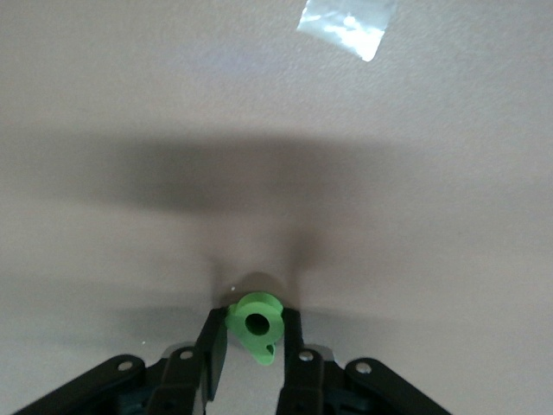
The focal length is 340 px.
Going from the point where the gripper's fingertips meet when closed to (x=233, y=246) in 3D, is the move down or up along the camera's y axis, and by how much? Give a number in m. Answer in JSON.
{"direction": "up", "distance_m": 0.043}

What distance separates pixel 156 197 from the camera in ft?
0.475

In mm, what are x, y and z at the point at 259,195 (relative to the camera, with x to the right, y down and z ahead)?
(-8, -6, 142)

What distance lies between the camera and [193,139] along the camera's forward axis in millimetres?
137

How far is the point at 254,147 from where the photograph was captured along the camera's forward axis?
0.137 m

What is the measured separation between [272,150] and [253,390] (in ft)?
0.401

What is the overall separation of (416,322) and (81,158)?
0.166 m

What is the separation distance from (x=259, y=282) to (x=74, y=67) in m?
0.117

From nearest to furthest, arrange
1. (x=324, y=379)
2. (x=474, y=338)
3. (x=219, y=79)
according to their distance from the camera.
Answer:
(x=324, y=379) → (x=219, y=79) → (x=474, y=338)

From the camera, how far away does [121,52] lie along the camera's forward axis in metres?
0.129

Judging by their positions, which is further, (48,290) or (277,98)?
(48,290)

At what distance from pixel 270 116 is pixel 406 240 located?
7.8cm

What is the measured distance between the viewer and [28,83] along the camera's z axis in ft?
0.439

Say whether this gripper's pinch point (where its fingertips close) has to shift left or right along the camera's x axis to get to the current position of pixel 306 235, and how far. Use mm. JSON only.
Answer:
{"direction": "right", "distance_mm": 23}

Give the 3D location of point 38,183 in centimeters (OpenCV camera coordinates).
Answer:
(-10.6, -1.1, 14.6)

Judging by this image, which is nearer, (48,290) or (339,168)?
(339,168)

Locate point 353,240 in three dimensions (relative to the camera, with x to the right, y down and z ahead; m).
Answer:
(0.033, 0.014, 0.146)

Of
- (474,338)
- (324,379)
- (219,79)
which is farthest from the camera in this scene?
(474,338)

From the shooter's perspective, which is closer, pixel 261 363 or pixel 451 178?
pixel 451 178

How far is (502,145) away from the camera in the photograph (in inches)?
5.16

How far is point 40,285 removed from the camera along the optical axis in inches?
6.31

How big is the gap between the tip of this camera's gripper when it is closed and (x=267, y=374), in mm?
25

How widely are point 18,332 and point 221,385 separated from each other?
10.7 cm

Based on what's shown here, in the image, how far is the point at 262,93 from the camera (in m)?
0.131

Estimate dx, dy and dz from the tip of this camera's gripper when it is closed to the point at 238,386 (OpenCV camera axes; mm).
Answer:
(-10, 31, 7)

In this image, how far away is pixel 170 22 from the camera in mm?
125

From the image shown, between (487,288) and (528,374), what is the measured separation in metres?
0.053
